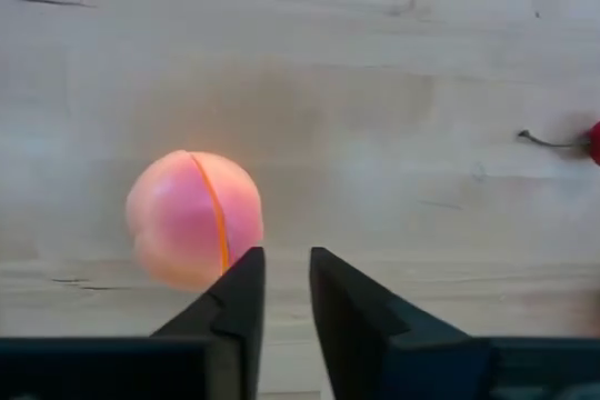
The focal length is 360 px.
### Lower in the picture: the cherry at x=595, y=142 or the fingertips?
The fingertips

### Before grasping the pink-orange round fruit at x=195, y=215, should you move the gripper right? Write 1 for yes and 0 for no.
0

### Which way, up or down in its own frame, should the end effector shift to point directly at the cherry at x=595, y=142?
Up

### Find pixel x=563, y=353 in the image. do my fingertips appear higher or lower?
Higher

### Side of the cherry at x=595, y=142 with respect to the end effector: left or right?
Right

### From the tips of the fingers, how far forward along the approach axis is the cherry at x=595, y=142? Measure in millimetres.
80 millimetres

